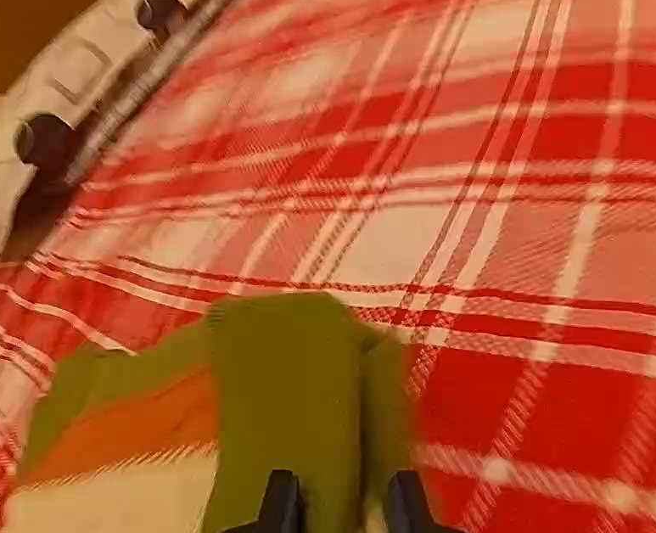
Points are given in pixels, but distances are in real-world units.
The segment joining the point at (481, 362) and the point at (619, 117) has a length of 125 mm.
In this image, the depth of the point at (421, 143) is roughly 253 mm.
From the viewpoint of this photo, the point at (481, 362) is 161 mm away.
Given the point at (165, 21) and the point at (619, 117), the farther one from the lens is the point at (165, 21).
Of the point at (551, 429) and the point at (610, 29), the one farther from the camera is the point at (610, 29).
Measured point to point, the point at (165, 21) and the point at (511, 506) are 779 mm apart.
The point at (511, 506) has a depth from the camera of 127 mm.
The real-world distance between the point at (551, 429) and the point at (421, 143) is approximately 161 mm.
